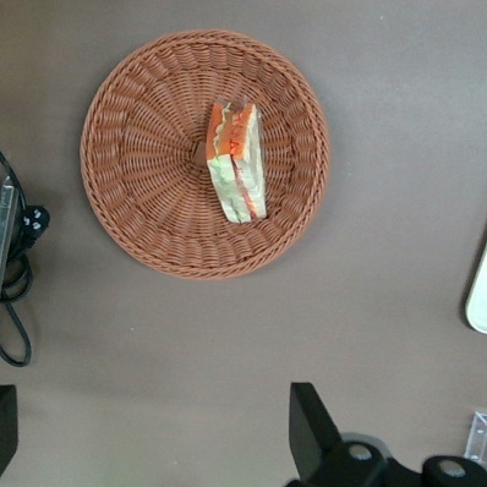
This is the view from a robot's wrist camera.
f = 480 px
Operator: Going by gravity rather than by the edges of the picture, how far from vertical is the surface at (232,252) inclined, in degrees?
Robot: 43
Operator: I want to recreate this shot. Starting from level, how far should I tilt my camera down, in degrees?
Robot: 76
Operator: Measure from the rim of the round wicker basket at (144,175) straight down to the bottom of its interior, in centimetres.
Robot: 4.2
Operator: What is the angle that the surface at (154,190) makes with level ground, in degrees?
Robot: 3
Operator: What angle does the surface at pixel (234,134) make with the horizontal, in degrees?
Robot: 65
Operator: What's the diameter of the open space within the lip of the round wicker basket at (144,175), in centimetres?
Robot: 27.5
